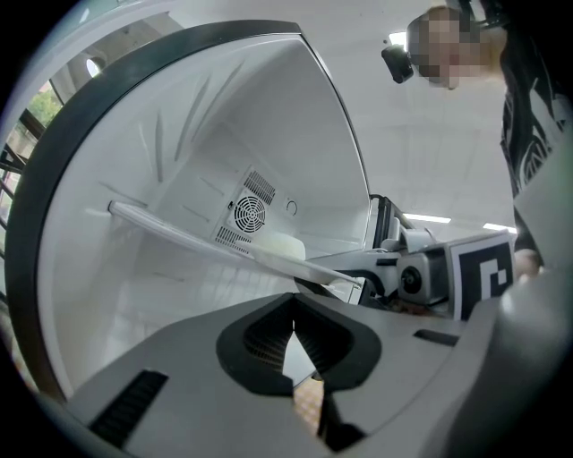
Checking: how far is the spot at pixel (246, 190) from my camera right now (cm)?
28.7
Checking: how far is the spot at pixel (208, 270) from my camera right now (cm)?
24.1
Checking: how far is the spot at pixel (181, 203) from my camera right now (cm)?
19.3
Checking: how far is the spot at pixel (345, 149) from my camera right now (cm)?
21.5
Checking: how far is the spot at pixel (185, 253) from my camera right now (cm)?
20.8
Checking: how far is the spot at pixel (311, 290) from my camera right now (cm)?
13.3
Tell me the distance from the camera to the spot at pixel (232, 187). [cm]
26.2
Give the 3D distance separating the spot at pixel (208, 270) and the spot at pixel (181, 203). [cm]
13.8
